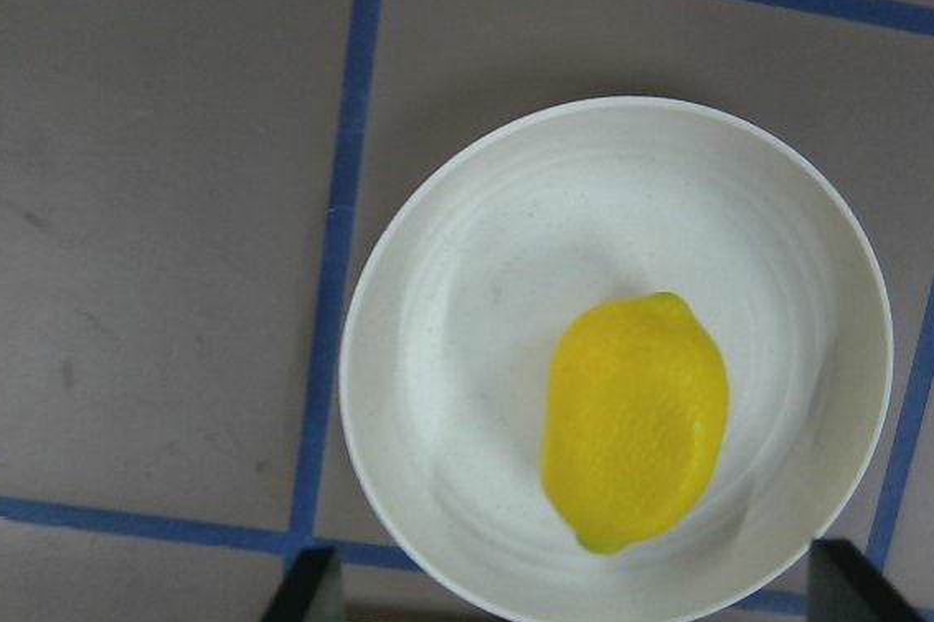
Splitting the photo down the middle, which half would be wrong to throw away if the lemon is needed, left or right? right
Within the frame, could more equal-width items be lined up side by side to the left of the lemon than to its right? yes
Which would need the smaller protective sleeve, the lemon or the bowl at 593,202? the lemon
